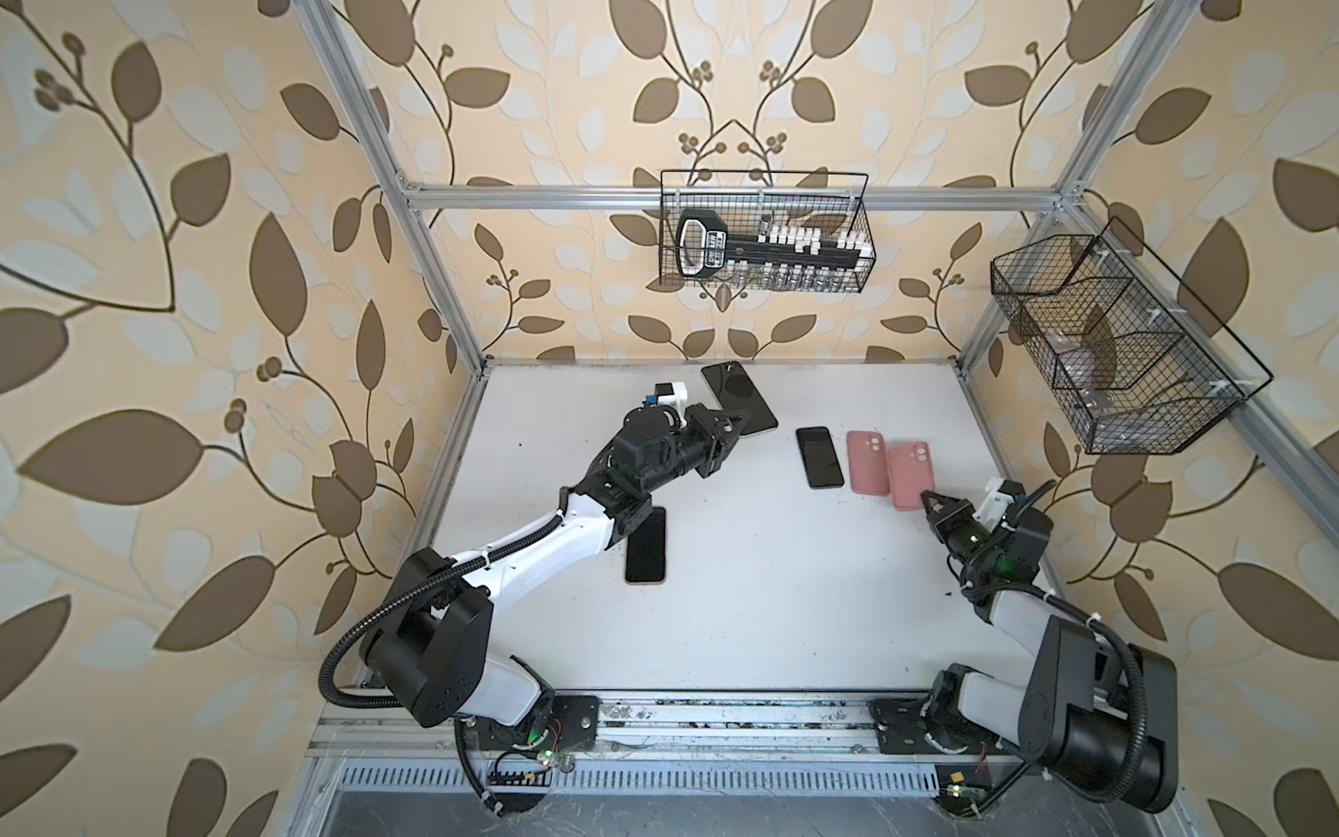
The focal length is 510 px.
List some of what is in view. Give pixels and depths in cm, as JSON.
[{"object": "socket set on black rail", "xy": [705, 244], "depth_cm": 84.5}]
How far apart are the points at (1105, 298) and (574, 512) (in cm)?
86.4
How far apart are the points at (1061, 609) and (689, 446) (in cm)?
45.4
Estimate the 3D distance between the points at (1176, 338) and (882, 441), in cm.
48.7
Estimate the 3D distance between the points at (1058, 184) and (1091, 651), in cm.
83.4
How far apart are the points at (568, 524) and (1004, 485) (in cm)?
67.5
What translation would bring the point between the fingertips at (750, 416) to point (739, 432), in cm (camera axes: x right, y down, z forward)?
-1.9, 2.2, -3.7
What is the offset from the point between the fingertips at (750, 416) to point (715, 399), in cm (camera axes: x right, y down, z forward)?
-5.1, -2.5, 1.6
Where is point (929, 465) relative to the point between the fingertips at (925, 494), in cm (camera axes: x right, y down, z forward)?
2.3, -4.7, 3.3
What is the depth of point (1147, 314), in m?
0.73
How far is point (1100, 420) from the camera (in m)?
0.64
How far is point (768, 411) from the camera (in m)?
0.78
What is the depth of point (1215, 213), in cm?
67.3
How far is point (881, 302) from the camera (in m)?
1.13
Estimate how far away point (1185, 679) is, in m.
0.71
